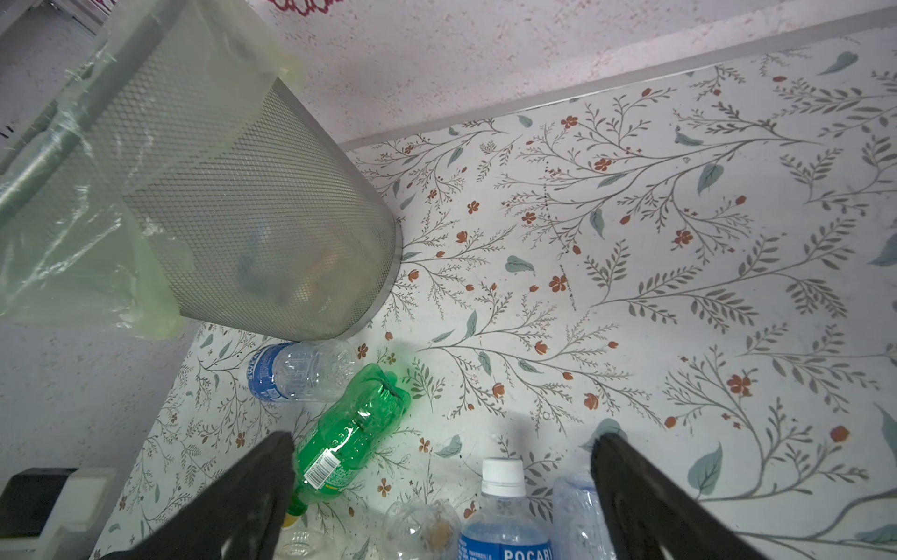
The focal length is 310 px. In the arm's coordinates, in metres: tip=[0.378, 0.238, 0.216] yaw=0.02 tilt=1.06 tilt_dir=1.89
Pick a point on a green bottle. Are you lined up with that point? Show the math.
Green bottle: at (362, 416)
Going straight down, the gripper lands at: (565, 464)
Gap right in the picture: about -0.163 m
Gap up in the picture: about 0.033 m
Picture right, in the arm's axes = (cos(yaw), sin(yaw)) = (cos(0.02), sin(0.02)) = (1.000, 0.020)
Picture up, in the arm's axes = (-sin(yaw), cos(yaw)) = (-0.020, 1.000)
Move = gap right * picture right + gap up * picture up = -0.163 * (1.000, 0.020) + 0.033 * (-0.020, 1.000) = (-0.164, 0.030) m
New position = tip + move = (0.378, 0.238) + (-0.164, 0.030) = (0.214, 0.268) m
Distance to move = sqrt((-0.164)^2 + 0.030^2) = 0.167 m
Lined up (within 0.02 m)? 0.167 >= 0.02, so no
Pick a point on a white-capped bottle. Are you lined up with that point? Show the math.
White-capped bottle: at (502, 533)
Going straight down, the gripper lands at: (565, 464)
Gap right in the picture: about -0.036 m
Gap up in the picture: about -0.037 m
Picture right, in the arm's axes = (cos(yaw), sin(yaw)) = (cos(0.02), sin(0.02)) = (1.000, 0.020)
Picture up, in the arm's axes = (-sin(yaw), cos(yaw)) = (-0.020, 1.000)
Move = gap right * picture right + gap up * picture up = -0.036 * (1.000, 0.020) + (-0.037) * (-0.020, 1.000) = (-0.035, -0.038) m
New position = tip + move = (0.378, 0.238) + (-0.035, -0.038) = (0.343, 0.200) m
Distance to move = sqrt((-0.035)^2 + (-0.038)^2) = 0.052 m
Lined up (within 0.02 m)? 0.052 >= 0.02, so no
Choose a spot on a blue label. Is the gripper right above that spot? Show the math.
Blue label: at (259, 374)
Going straight down, the gripper lands at: (565, 464)
Gap right in the picture: about -0.306 m
Gap up in the picture: about 0.080 m
Picture right, in the arm's axes = (cos(yaw), sin(yaw)) = (cos(0.02), sin(0.02)) = (1.000, 0.020)
Picture up, in the arm's axes = (-sin(yaw), cos(yaw)) = (-0.020, 1.000)
Move = gap right * picture right + gap up * picture up = -0.306 * (1.000, 0.020) + 0.080 * (-0.020, 1.000) = (-0.308, 0.074) m
New position = tip + move = (0.378, 0.238) + (-0.308, 0.074) = (0.070, 0.312) m
Distance to move = sqrt((-0.308)^2 + 0.074^2) = 0.317 m
Lined up (within 0.02 m)? 0.317 >= 0.02, so no
